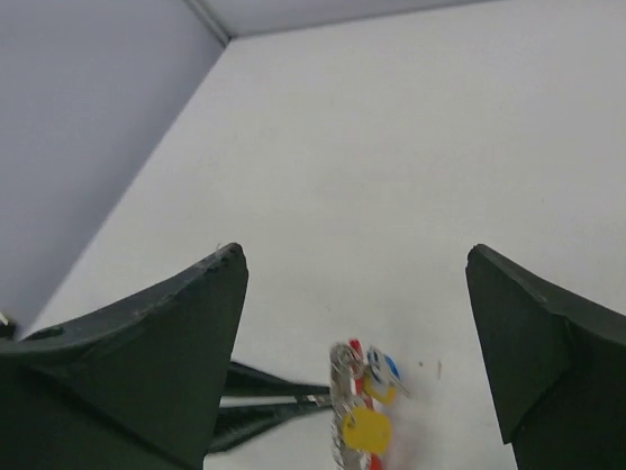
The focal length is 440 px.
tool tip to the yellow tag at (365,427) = 15.0 cm.
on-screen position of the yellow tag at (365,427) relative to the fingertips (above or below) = Below.
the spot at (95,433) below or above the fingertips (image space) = Below.
